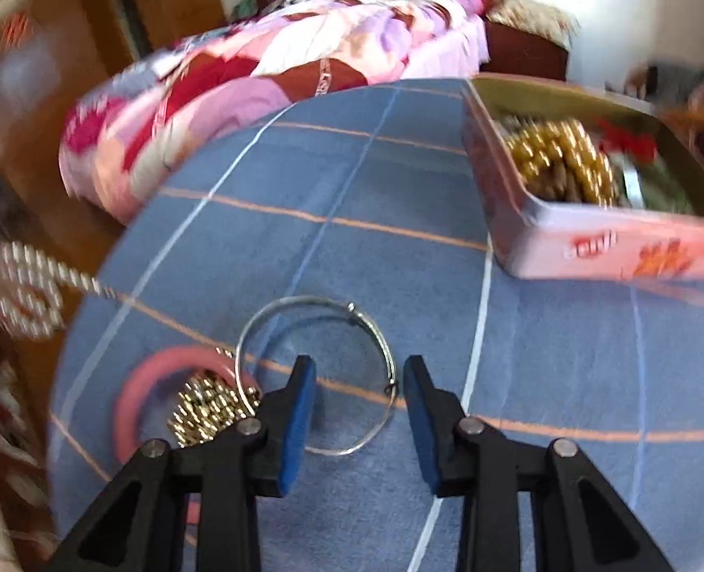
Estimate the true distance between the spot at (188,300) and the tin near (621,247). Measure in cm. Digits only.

21.9

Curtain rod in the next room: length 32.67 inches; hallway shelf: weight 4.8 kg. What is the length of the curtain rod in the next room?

32.67 inches

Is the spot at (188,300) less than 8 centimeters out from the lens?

no

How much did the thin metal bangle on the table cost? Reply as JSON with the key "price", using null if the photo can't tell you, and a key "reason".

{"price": null, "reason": "The photo doesn't show what the bangle cost."}

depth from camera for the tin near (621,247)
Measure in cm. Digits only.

11.2

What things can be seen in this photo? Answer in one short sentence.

There is a table with a thin metal bangle, a pink ring, gold-coloured beads, a string of pearly beads and an open tin, with a colourful bed behind it and gripper jaws in front.

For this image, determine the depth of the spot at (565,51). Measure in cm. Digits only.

111.6

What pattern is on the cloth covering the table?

Crossing white, orange and blue lines

